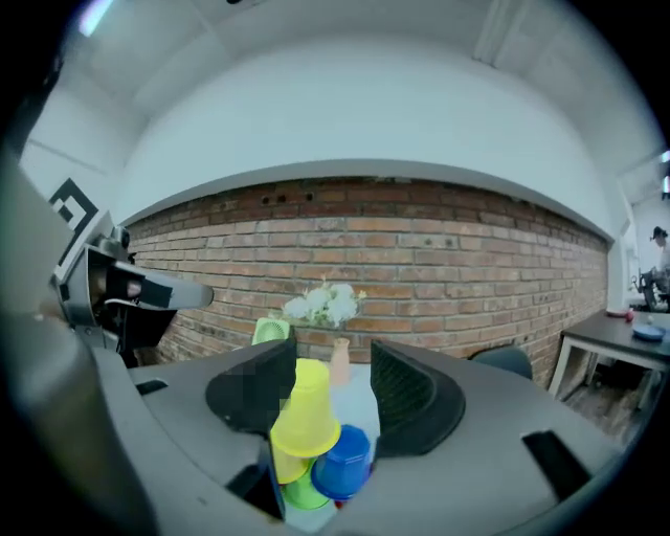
[request] Point 421,248 to point 344,225, how far, in metres? Leave out the unit.
[reply] 0.287
[request] Point 436,204 to point 330,342, how far, in metres? Leave out the unit.
[reply] 0.649
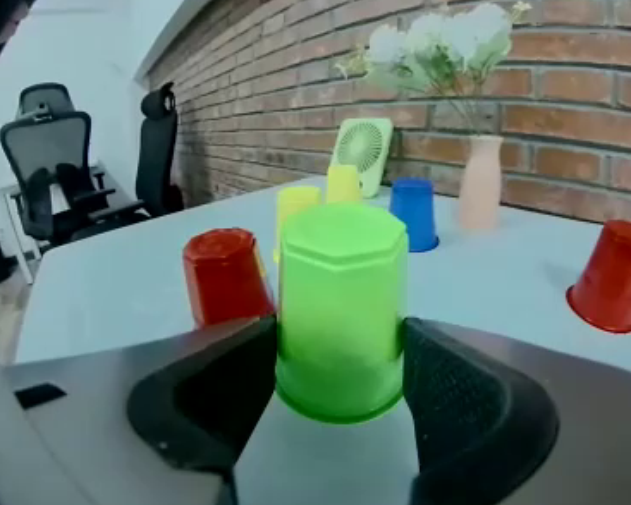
[request] The green cup located at 339,308 to point 224,206, how far, in metres? Leave out the unit.
[reply] 0.452
[request] Point 513,181 to point 214,280, how far, in metres? Leave out the unit.
[reply] 0.444
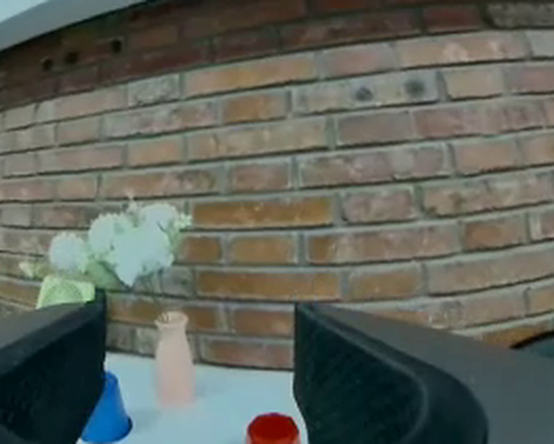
[request] Point 346,32 to the pale pink vase located at 175,365, how far, in metres? Leave out the unit.
[reply] 0.575
[request] Point 384,70 to point 131,192, how far, in metres? Leave out the unit.
[reply] 0.480
